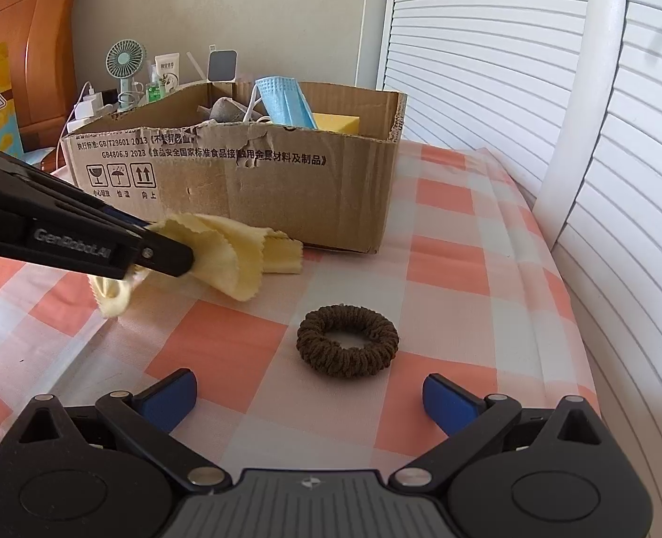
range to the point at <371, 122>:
39.4 cm.
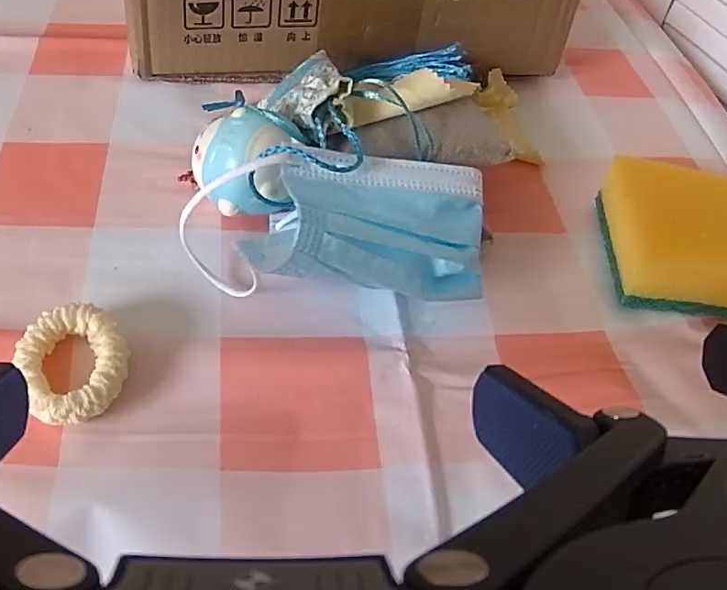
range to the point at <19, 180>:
28.4 cm.
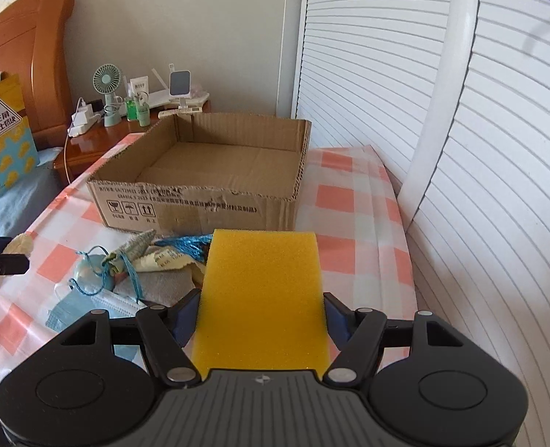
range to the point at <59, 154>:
59.9 cm.
